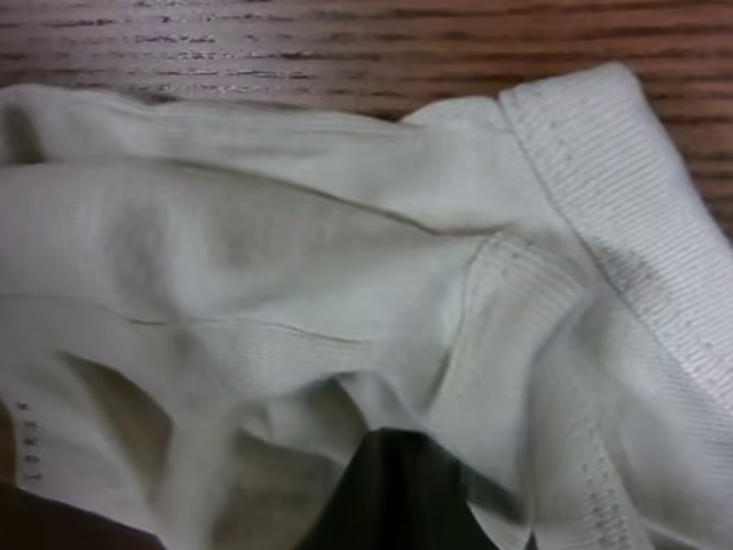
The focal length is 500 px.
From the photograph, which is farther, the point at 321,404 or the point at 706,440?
the point at 321,404

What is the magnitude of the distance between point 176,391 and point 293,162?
0.179ft

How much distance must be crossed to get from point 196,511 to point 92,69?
3.63 inches

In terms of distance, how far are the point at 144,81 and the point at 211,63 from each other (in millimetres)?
14

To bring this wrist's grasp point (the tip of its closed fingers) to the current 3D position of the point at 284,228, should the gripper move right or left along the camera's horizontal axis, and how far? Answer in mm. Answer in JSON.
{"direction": "left", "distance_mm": 21}

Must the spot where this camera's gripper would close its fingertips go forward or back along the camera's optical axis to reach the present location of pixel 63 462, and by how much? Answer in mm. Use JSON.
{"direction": "forward", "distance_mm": 30}

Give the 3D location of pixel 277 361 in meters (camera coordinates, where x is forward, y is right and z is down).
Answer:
(0.091, -0.016, 0.016)

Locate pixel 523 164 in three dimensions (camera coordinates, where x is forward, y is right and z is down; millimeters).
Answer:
(69, 22, -16)

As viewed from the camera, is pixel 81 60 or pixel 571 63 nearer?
pixel 571 63

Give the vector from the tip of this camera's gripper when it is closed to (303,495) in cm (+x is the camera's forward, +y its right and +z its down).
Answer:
(0.9, -2.0, 1.1)

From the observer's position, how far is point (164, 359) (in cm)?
10.2

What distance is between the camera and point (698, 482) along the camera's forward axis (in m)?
0.072

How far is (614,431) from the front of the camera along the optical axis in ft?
0.245

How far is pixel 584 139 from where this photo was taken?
6.5cm

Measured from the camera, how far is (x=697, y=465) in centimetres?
7.1

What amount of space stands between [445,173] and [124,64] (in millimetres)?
62

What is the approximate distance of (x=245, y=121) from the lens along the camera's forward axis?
8.4cm

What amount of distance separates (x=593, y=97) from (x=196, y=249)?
2.65 inches

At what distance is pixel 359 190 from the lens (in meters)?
0.080

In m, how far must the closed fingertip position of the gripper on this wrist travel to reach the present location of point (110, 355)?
0.064

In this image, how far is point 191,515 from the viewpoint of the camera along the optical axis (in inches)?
4.42

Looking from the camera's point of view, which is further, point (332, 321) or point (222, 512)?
point (222, 512)

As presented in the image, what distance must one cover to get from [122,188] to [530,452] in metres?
0.084

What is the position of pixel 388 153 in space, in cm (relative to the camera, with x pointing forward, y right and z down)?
(7.7, 0.4, -1.9)

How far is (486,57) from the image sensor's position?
0.234ft
